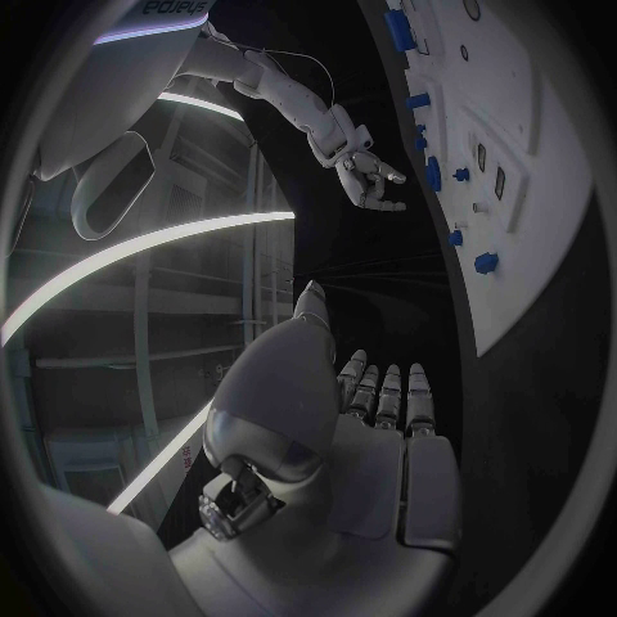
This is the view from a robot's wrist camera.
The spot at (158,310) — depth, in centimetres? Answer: 142.3 cm or so.
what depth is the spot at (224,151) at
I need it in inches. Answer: Somewhere near 79.9 in.
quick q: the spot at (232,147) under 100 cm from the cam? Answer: nope
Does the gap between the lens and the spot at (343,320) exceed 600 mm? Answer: yep
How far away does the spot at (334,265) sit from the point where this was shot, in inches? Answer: Somewhere near 49.8 in.
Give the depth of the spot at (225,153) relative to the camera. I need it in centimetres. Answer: About 205.4 cm.
